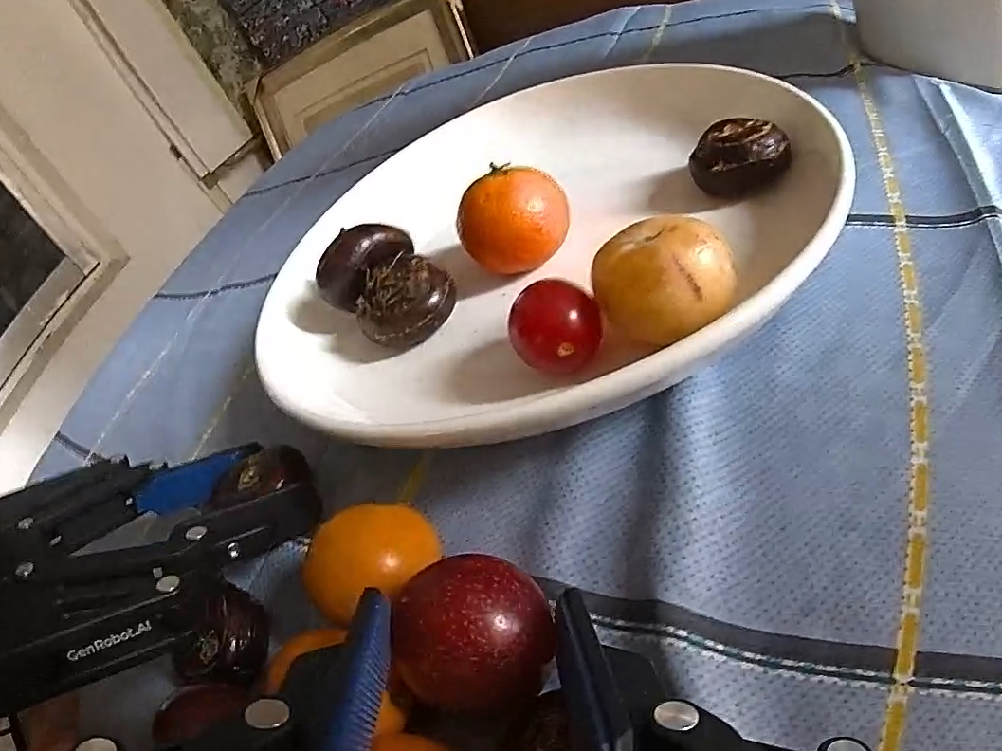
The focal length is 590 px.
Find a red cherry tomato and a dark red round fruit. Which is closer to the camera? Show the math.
Red cherry tomato: at (552, 322), depth ≈ 16.3 cm
Dark red round fruit: at (188, 712), depth ≈ 13.4 cm
Depths: 13.4 < 16.3
Closer: dark red round fruit
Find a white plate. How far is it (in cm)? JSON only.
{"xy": [614, 134], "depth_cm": 26.6}
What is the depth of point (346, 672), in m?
0.088
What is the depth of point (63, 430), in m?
0.427
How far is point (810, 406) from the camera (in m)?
0.144
